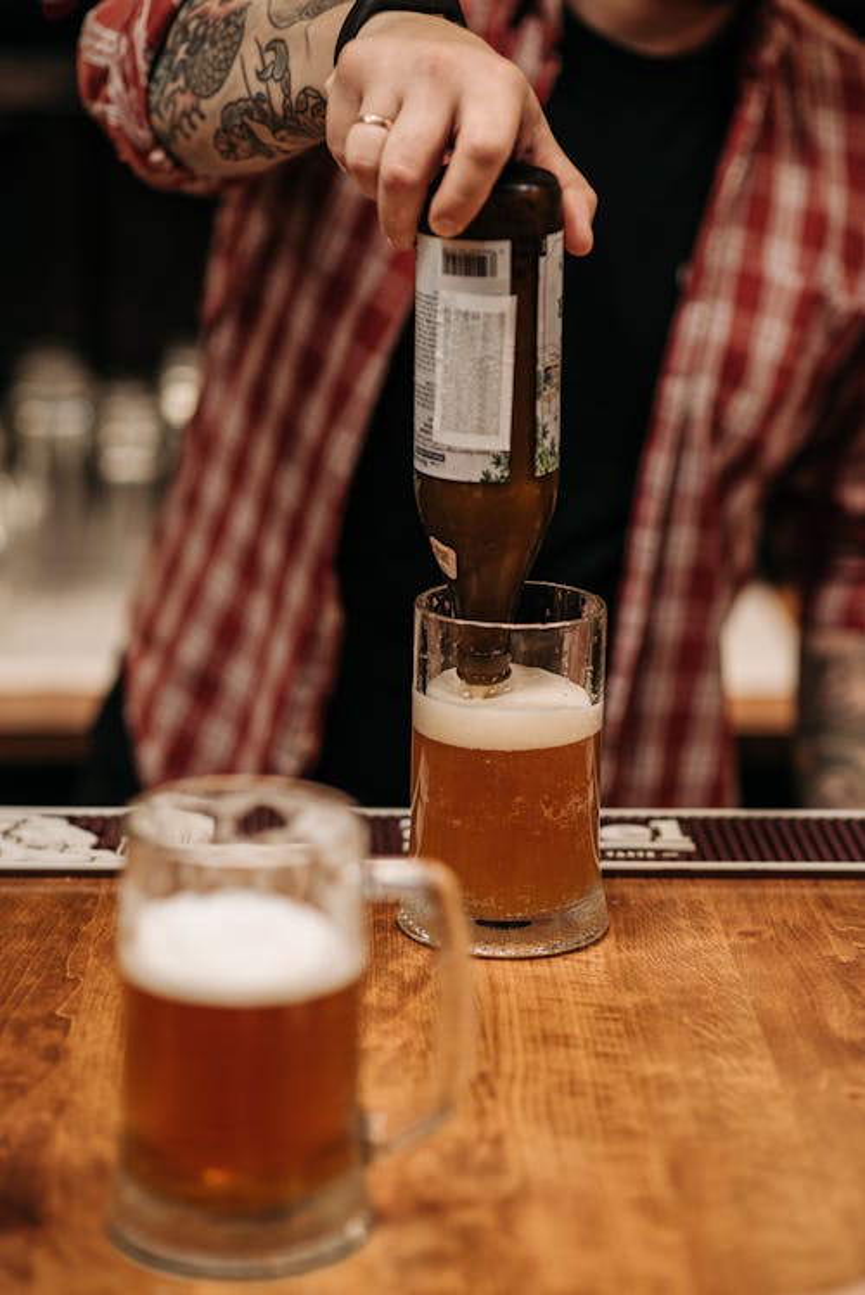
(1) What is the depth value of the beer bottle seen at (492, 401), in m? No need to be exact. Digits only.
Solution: 1.16
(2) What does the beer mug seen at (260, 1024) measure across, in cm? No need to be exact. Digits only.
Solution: 12
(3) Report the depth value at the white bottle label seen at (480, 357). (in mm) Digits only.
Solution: 1157
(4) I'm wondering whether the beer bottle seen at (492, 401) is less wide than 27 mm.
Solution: no
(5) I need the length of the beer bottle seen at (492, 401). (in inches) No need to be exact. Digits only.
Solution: 8
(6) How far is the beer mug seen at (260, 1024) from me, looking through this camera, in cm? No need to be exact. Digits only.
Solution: 98
